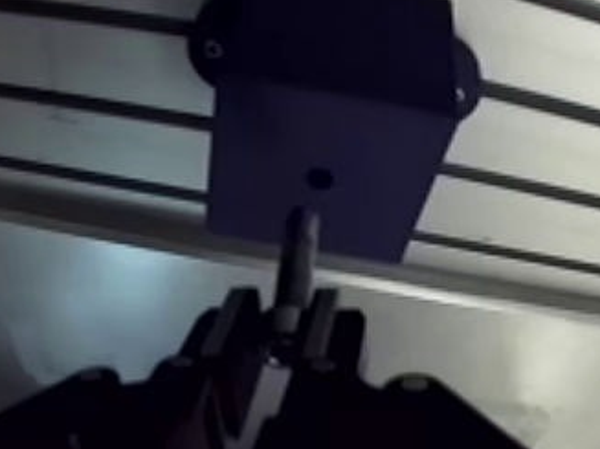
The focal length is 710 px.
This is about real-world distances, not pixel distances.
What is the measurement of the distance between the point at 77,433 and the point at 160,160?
0.226 m

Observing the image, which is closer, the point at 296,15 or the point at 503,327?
the point at 296,15

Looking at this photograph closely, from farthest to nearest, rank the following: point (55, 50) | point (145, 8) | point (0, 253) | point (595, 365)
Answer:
point (595, 365), point (0, 253), point (55, 50), point (145, 8)

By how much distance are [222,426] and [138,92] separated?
19.7 centimetres

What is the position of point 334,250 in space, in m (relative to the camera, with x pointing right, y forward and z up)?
(0.013, 0.258, -0.009)

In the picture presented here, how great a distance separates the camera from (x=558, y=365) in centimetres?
41.8

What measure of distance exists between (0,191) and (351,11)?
23.2 cm

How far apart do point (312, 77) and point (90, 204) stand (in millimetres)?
199

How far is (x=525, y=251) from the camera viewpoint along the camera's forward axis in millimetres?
364

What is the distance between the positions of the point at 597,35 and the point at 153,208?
0.232 meters

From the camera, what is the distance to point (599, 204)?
0.326 m

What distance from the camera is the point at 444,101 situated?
21.2 cm

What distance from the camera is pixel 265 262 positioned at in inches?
14.52

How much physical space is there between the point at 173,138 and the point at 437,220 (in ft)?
0.442

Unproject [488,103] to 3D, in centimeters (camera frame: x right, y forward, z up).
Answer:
(7.9, 28.6, 5.1)

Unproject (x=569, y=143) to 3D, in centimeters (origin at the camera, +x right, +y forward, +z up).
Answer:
(11.9, 29.5, 3.7)

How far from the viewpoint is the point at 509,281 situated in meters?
0.376

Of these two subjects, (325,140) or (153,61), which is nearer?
(325,140)

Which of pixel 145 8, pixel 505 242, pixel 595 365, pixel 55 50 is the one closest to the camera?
pixel 145 8

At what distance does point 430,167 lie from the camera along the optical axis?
0.728ft

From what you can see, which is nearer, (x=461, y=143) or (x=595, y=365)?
(x=461, y=143)

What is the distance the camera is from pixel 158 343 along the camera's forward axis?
444mm

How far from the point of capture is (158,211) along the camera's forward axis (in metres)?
0.365
